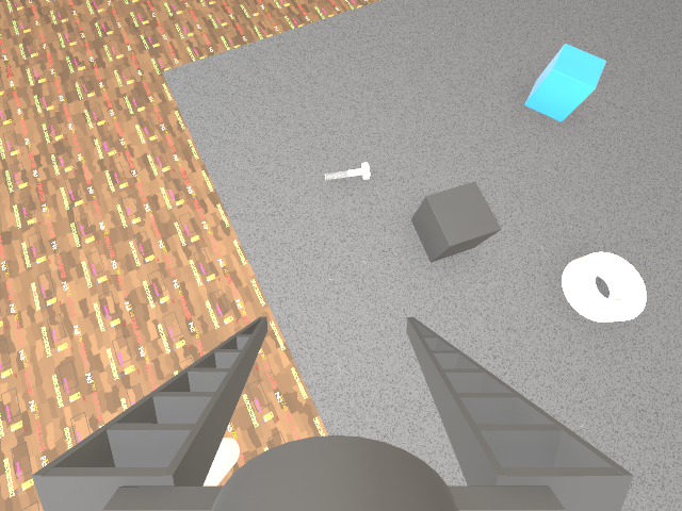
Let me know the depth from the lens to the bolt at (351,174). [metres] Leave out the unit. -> 0.327
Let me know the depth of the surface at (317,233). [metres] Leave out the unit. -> 0.316
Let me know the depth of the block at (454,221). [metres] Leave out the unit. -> 0.268
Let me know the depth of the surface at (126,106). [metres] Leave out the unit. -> 1.338
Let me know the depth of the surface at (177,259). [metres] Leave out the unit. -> 1.127
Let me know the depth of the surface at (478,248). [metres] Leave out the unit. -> 0.319
